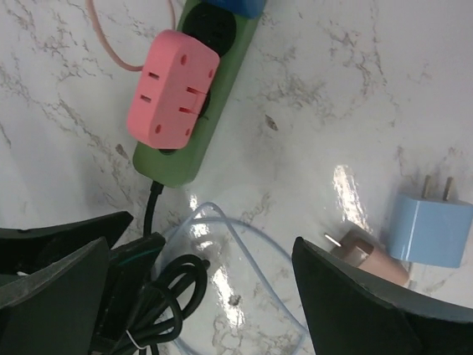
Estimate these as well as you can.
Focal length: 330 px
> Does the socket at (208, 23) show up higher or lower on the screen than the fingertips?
higher
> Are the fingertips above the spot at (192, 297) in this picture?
yes
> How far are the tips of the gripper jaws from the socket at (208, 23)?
152 mm
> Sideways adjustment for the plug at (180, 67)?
10 mm to the left
